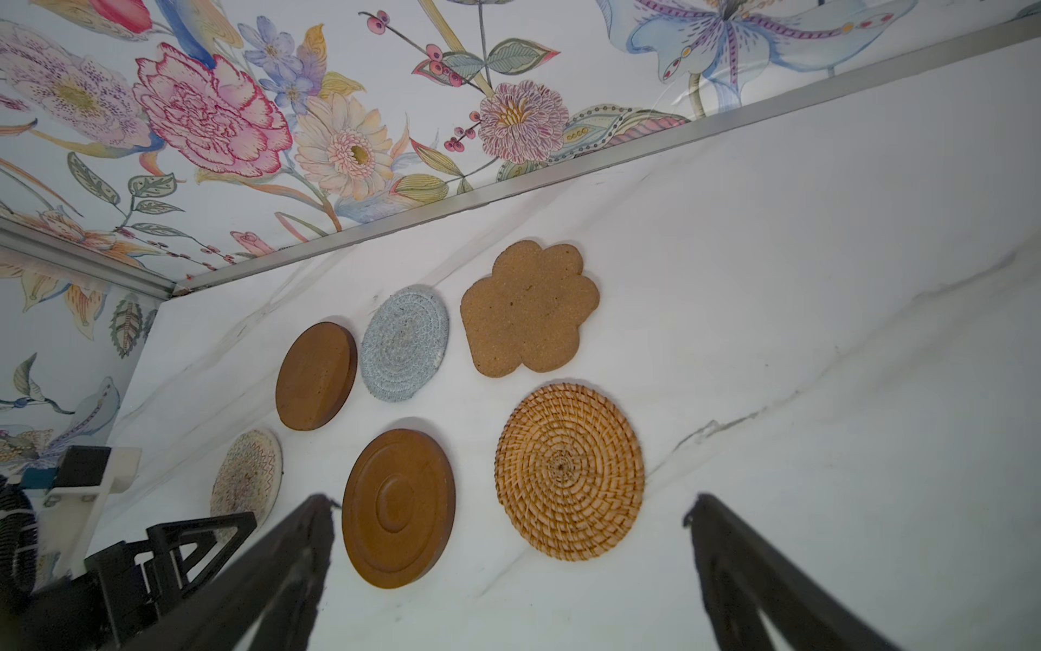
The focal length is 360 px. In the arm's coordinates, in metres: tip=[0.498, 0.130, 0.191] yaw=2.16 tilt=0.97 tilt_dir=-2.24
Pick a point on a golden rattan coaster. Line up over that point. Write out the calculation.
Golden rattan coaster: at (569, 459)
Going straight down, the gripper lands at: (619, 508)
Offset right in the picture: about -0.029 m
Offset up in the picture: about 0.028 m
Picture right, in the arm's axes = (cos(yaw), sin(yaw)) = (cos(2.16), sin(2.16)) = (-0.556, 0.831)
Picture up, in the arm's axes = (-sin(yaw), cos(yaw)) = (-0.831, -0.556)
Move = offset right * picture right + offset up * picture up = -0.029 * (-0.556, 0.831) + 0.028 * (-0.831, -0.556) = (-0.007, -0.040) m
Target = tip + move = (0.498, 0.130) + (-0.007, -0.040) = (0.491, 0.090) m
Length of the move = sqrt((-0.007)^2 + (-0.040)^2) = 0.041 m
Lined up already (within 0.02 m)? 0.041 >= 0.02, so no
